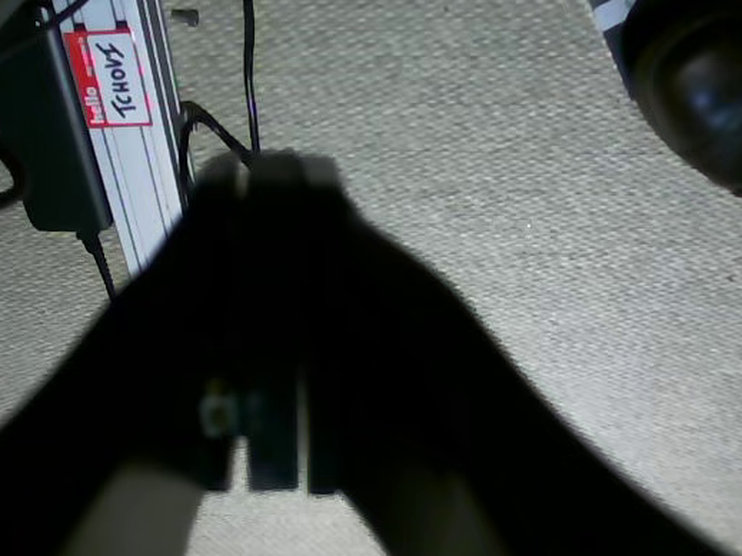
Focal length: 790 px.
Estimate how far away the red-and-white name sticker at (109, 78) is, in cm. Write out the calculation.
Actual span ≈ 6.6 cm
Opposite edges: (98, 31), (121, 124)
Span in pixels = √((121 - 98)² + (124 - 31)²) = 96 px
Distance = focal length × actual span / span in pixels = 790 × 6.6 / 96 = 54.3 cm
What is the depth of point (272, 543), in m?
0.997
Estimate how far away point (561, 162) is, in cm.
63.0
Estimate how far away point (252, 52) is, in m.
0.584
